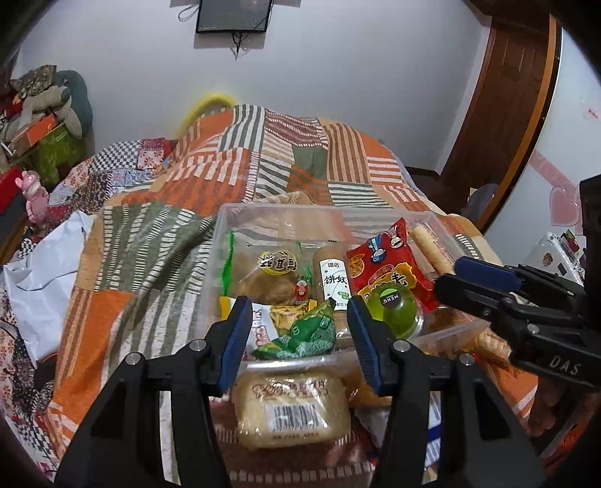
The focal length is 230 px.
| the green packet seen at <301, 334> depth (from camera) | 5.3 in |
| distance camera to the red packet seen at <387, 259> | 8.6 in |
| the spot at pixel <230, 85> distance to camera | 43.4 in |
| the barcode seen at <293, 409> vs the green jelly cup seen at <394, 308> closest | the barcode |
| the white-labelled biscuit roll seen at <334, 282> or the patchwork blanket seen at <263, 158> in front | the white-labelled biscuit roll |
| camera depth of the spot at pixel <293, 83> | 47.1 in |
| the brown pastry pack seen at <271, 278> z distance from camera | 7.6 in |
